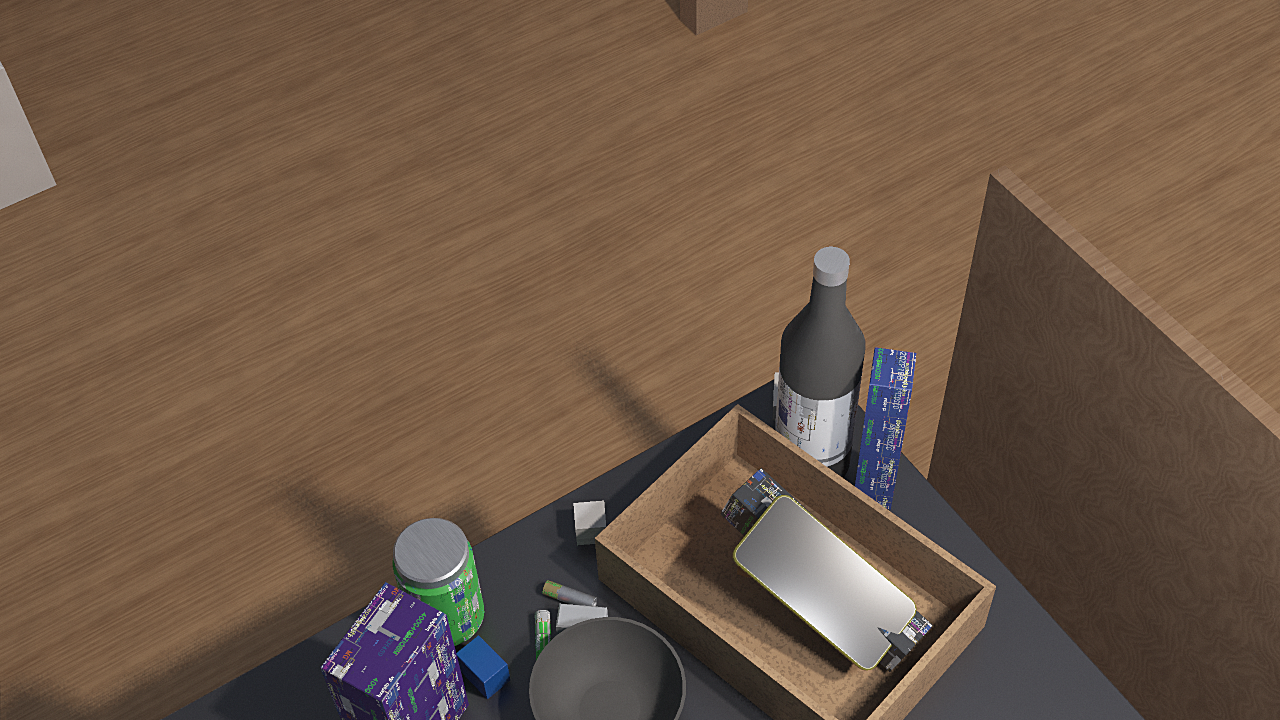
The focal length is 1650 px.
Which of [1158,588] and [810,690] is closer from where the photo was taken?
[810,690]

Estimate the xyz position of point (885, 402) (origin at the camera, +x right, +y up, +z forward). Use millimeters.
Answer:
(218, -38, 1460)

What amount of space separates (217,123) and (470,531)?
1104 millimetres

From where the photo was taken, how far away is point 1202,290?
2.946 meters

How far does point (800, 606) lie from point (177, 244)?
196.6cm

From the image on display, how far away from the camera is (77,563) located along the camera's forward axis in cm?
266.5

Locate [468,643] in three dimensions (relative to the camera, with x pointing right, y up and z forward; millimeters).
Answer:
(-154, -255, 1483)

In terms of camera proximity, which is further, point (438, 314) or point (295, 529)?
point (438, 314)

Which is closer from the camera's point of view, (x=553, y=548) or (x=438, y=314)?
(x=553, y=548)

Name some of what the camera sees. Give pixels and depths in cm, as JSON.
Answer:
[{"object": "phone", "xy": [824, 582], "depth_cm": 145.0}, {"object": "battery", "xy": [568, 594], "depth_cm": 153.2}]

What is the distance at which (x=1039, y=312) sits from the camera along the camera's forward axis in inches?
67.66

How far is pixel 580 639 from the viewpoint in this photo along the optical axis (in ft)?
4.867

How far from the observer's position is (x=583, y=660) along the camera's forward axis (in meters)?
1.490

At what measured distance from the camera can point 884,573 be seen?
5.083 feet

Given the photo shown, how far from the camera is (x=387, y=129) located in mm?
3245

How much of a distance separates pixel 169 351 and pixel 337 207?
0.428 meters

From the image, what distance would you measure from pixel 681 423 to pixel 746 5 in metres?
1.046

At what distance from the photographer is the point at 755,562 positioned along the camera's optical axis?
4.743 feet
